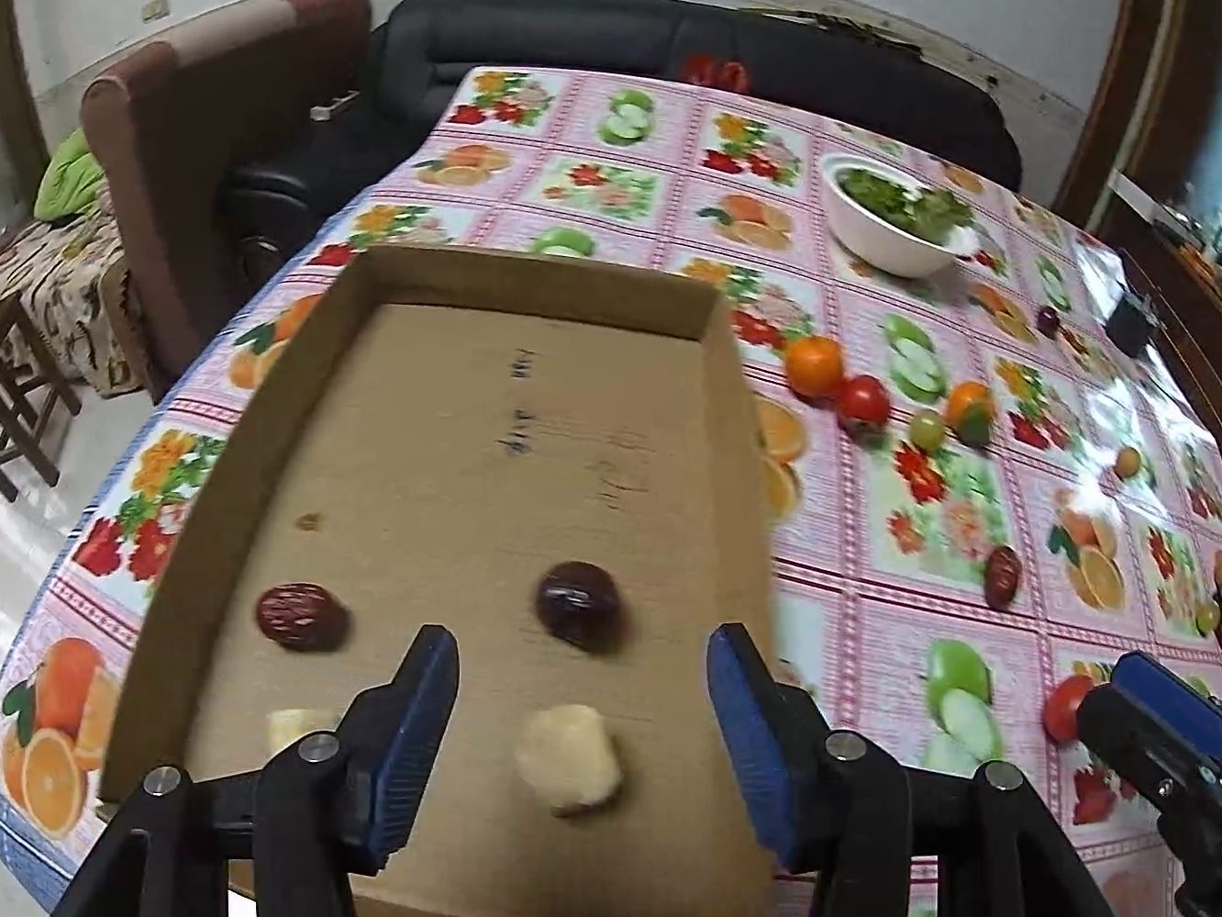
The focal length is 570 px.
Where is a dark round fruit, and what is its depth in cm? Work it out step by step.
Position in the image: (578, 607)
Edge pixels: (539, 585), (619, 621)
Size in the image = sqrt((619 - 539)^2 + (621 - 585)^2) = 88 px
Actual size ≈ 3.0 cm
Distance = focal length * actual size / size in the image = 570 * 3.0 / 88 = 19.4 cm
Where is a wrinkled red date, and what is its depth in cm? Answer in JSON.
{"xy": [301, 616], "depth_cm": 17.7}
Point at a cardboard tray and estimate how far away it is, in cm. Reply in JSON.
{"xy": [461, 284], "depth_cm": 29.5}
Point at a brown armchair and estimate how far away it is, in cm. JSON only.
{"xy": [177, 128], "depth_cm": 78.8}
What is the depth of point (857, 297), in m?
0.356
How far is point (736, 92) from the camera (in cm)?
105.3
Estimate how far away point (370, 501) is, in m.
0.226
